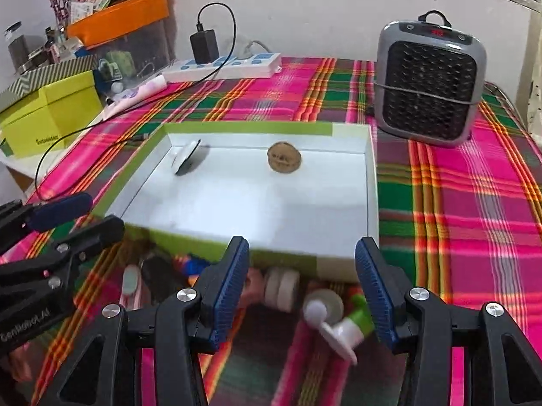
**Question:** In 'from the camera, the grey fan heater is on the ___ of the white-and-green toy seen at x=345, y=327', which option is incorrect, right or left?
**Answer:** Left

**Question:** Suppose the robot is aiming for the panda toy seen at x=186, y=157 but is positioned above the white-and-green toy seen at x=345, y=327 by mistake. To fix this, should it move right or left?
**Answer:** Left

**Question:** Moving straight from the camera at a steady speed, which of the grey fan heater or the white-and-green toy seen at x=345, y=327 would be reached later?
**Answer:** The grey fan heater

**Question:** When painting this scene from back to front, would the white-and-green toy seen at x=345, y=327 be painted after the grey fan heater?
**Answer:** Yes

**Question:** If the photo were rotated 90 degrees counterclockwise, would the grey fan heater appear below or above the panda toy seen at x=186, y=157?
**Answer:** Above

